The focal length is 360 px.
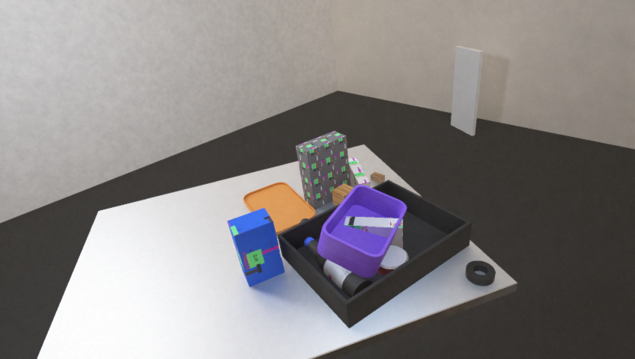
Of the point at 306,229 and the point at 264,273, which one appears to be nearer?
the point at 264,273

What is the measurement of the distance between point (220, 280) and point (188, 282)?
88 millimetres

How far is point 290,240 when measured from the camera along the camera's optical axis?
3.218 ft

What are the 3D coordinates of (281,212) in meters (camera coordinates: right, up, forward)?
(-0.116, -0.106, 1.177)

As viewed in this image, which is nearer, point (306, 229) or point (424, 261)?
point (424, 261)

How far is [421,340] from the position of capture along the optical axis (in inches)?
67.87

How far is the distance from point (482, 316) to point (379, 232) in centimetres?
122.8

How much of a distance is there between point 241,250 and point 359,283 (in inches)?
11.20

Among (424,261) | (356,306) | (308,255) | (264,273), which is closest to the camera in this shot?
(356,306)

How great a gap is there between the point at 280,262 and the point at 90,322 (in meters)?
0.477

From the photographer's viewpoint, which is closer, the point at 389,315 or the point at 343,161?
the point at 389,315

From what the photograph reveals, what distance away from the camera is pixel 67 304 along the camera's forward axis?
0.938 m

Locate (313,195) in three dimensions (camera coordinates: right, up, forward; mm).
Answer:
(-13, -51, 1141)

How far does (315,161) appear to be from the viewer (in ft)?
3.598

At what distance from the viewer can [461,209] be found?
256.2 centimetres

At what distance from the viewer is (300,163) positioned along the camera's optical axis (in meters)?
1.128

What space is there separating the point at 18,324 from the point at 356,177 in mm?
2309

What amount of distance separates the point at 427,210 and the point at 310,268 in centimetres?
39.2

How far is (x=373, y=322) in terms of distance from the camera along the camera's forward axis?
77.6 centimetres

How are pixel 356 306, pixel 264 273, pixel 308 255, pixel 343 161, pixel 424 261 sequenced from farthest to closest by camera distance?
pixel 343 161 > pixel 308 255 > pixel 264 273 > pixel 424 261 > pixel 356 306

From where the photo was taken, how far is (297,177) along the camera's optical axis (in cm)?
136.9

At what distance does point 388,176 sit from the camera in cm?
129.6

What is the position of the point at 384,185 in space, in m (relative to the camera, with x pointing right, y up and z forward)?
(0.208, -0.017, 1.117)
